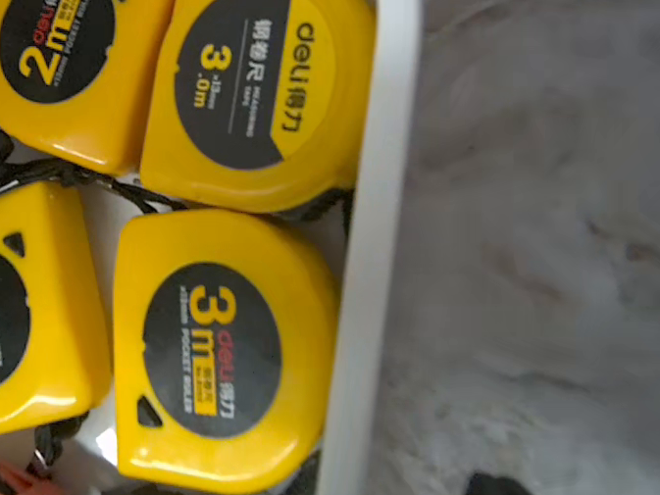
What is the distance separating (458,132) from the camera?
6.42 inches

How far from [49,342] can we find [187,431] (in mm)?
41

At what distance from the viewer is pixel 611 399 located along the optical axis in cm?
15.8

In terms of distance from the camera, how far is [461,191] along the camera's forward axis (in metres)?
0.163

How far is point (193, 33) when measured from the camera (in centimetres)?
14.7

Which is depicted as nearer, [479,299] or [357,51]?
[357,51]

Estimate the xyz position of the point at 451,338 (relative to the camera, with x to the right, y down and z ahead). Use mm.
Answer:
(24, 18, 165)

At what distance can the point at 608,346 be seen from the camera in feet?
0.519

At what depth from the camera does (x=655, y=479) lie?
15.8 centimetres

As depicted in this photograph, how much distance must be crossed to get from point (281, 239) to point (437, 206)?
3.9cm

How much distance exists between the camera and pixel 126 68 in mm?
150

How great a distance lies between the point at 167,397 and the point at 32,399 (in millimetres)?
38

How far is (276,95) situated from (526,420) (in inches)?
3.26

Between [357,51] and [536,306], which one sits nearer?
[357,51]

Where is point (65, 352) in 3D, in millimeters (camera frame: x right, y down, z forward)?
(-66, 25, 158)

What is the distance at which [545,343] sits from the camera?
0.161 metres

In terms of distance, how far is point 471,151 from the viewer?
0.162m

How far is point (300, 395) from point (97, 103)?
0.078 metres

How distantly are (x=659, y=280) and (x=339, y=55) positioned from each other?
75mm

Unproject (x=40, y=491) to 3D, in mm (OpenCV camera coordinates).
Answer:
(-79, 62, 176)
